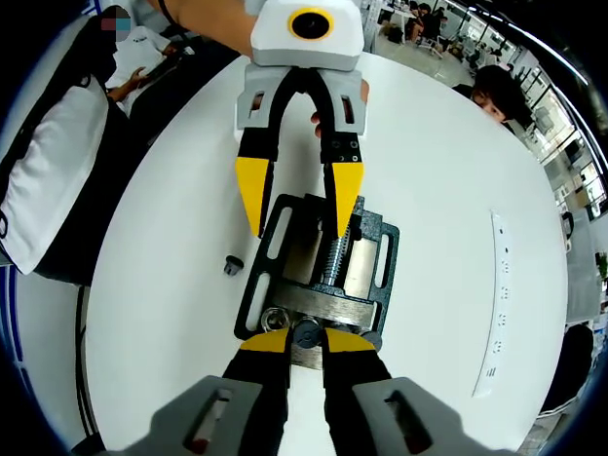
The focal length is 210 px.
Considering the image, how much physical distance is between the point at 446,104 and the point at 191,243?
1.877ft

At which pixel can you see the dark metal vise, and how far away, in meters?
[323,303], 0.146 meters

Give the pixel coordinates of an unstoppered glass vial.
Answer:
(273,316)

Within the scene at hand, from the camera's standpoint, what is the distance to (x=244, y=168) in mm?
121

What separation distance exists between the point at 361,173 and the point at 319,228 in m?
0.07

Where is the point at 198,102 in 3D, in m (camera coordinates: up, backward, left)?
(0.225, -0.284, 0.189)

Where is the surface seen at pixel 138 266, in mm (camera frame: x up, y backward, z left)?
(-44, -185, 198)

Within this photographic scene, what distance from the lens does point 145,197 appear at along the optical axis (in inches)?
8.52

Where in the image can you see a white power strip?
[499,305]

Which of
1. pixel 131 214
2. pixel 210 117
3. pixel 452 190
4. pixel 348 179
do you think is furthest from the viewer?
pixel 210 117

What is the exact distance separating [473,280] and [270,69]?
1.055ft

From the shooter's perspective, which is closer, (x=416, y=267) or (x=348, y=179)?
(x=348, y=179)

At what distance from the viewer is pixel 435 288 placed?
0.19m

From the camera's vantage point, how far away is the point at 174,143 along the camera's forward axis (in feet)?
0.81

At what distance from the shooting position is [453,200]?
0.24m

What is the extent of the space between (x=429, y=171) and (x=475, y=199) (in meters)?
0.10

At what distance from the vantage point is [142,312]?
0.549ft

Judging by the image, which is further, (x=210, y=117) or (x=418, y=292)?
(x=210, y=117)

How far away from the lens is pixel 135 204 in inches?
8.36

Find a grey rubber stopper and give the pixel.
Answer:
[304, 332]

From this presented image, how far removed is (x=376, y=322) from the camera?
0.583 ft
